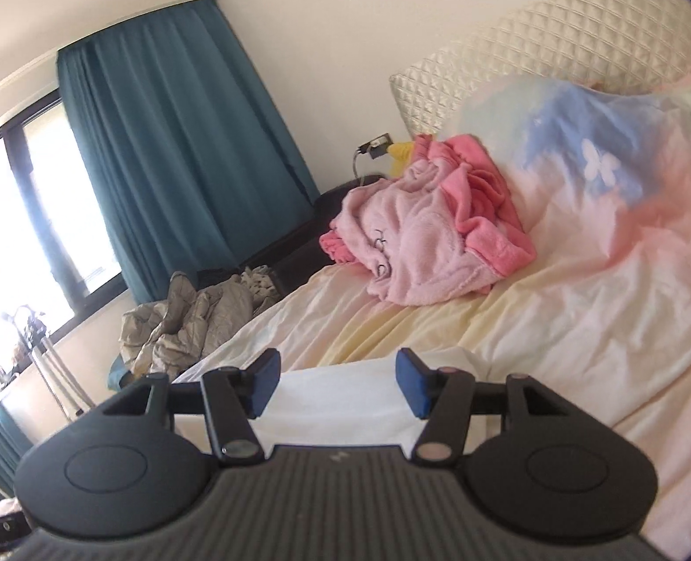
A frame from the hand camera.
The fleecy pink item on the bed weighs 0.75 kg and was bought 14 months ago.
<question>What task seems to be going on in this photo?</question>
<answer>The gripper seems to be handling white fabric on a bed, perhaps to fold or tidy it.</answer>
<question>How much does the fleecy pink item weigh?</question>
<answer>0.75 kg</answer>
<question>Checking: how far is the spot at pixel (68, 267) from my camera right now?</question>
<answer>134.0 cm.</answer>
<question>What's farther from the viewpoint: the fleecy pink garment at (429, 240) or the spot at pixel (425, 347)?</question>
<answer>The fleecy pink garment at (429, 240).</answer>
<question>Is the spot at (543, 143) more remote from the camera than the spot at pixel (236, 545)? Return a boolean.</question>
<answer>True</answer>
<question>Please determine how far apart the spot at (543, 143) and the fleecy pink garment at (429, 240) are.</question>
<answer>24.0 cm.</answer>
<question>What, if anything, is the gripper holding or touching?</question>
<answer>Possibly white fabric; contact isn't clear</answer>
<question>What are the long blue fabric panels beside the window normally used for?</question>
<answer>Covering the window to block light</answer>
